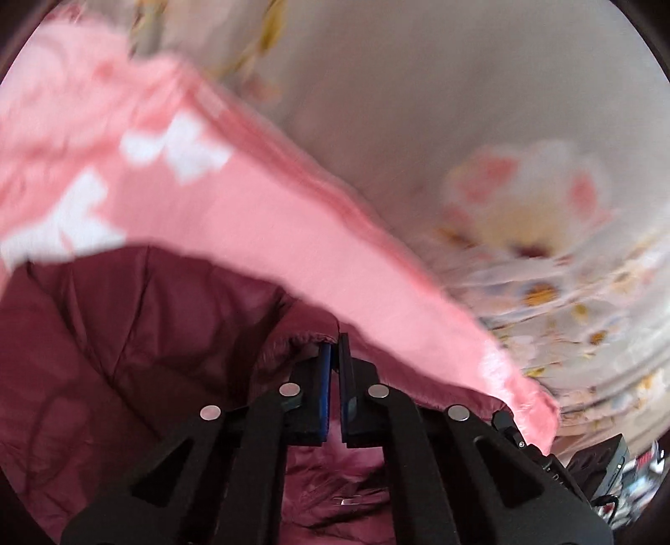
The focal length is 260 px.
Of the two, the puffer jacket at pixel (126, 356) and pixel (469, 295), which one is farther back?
Pixel (469, 295), it's more distant.
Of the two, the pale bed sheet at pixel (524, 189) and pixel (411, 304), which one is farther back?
Pixel (411, 304), it's more distant.
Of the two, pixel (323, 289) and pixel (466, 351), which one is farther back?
Pixel (466, 351), it's more distant.
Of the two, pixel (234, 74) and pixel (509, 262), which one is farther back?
Pixel (509, 262), it's more distant.
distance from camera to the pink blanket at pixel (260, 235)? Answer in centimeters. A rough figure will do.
Approximately 22 centimeters.
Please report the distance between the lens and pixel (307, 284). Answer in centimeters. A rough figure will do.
The depth is 23 centimeters.
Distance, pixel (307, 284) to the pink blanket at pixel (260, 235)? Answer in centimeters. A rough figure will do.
It comes to 6 centimeters.
